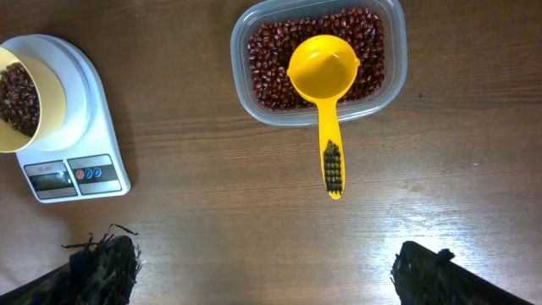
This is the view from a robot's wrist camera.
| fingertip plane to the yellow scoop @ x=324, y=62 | 21.6 cm. |
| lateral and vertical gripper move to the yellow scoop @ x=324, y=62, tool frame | Right 5.5 cm and up 3.9 cm. |
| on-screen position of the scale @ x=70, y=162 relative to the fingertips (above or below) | Above. |
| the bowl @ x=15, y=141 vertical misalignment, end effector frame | Down 5.5 cm. |
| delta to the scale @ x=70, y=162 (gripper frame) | Left 27.6 cm, down 9.8 cm and forward 26.3 cm. |
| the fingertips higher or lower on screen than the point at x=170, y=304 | Higher. |
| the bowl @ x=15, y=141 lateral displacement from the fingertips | Left 31.2 cm. |
